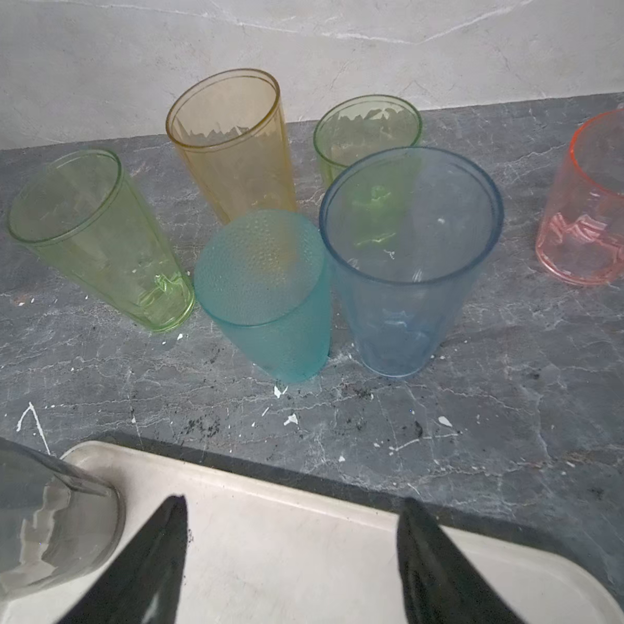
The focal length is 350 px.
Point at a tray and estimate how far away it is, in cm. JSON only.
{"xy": [289, 553], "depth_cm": 22.7}
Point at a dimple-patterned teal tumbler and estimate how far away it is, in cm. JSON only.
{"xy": [262, 269], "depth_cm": 20.2}
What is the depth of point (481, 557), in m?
0.20
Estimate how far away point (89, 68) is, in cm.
46.9
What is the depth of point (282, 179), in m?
0.27
